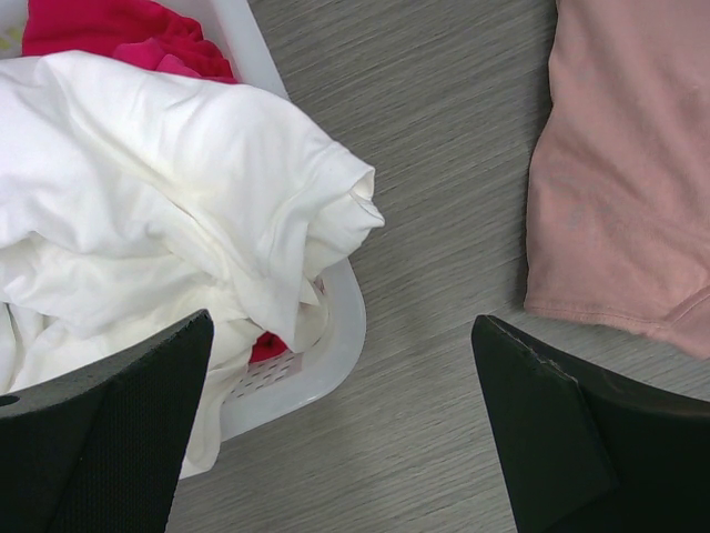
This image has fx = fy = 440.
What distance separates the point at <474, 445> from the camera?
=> It's about 27.8 centimeters away.
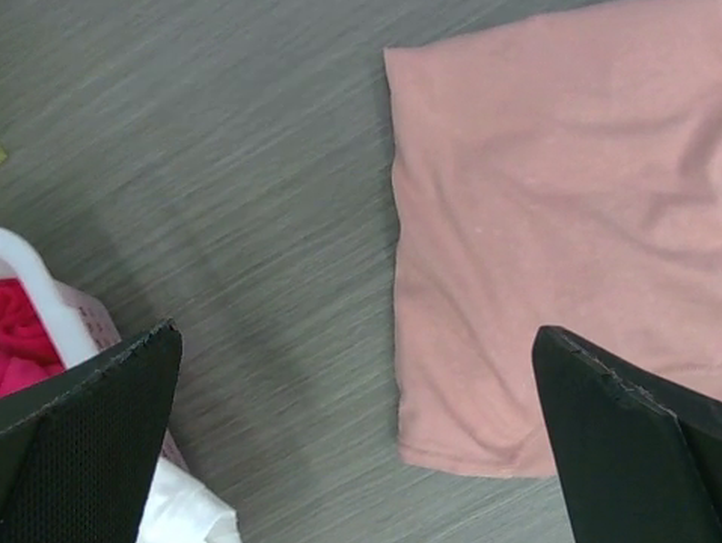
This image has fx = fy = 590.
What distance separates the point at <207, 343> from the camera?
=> It's about 38.3 centimeters away.
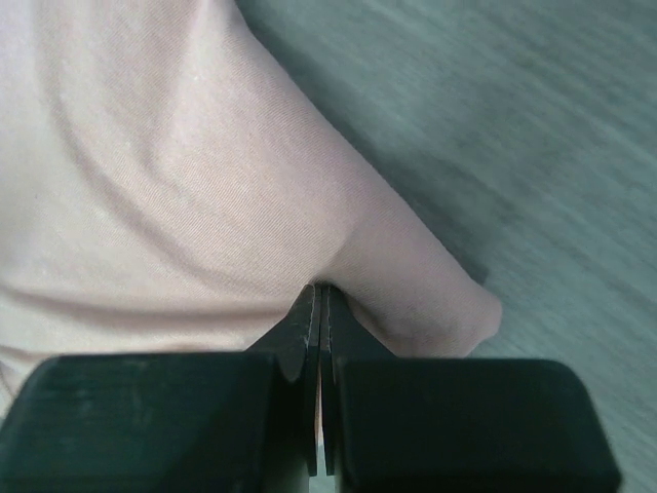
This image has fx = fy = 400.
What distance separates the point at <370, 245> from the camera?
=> It's about 13.8 centimeters away.
